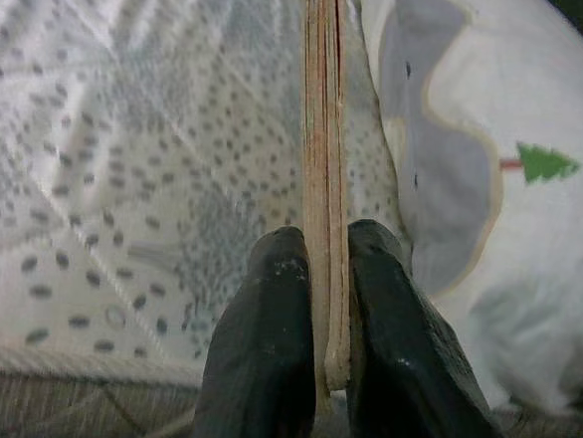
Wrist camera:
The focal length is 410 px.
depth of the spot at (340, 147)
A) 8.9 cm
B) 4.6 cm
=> A
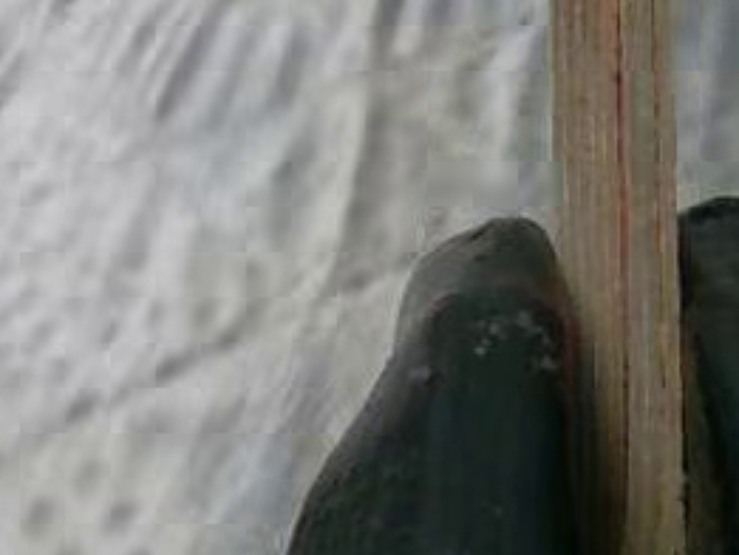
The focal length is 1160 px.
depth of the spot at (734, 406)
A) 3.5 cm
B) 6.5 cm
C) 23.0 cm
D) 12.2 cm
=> B
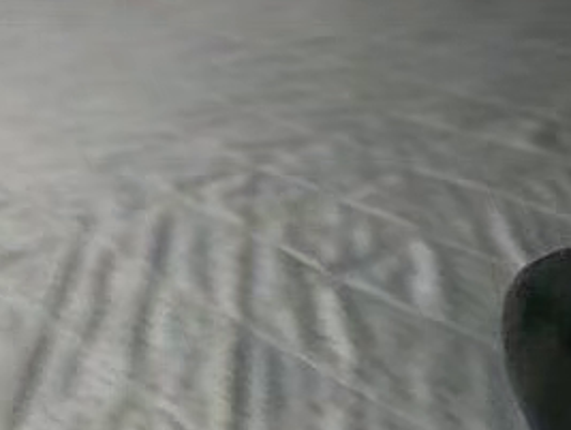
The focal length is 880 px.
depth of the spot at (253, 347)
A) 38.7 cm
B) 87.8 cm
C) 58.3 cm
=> C
